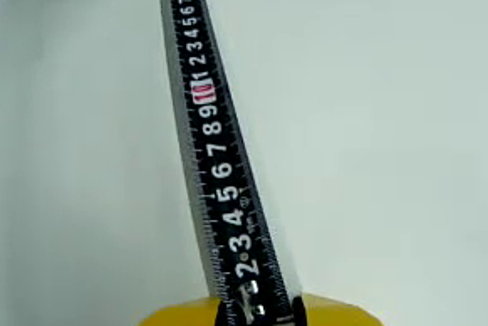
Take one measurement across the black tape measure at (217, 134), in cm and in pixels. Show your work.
True size ~ 2.7 cm
Edge pixels: (181, 144), (239, 128)
Size in pixels = sqrt((239 - 181)**2 + (144 - 128)**2) = 60 px
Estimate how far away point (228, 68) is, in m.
0.184
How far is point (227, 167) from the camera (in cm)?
14.4
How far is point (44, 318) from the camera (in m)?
0.122
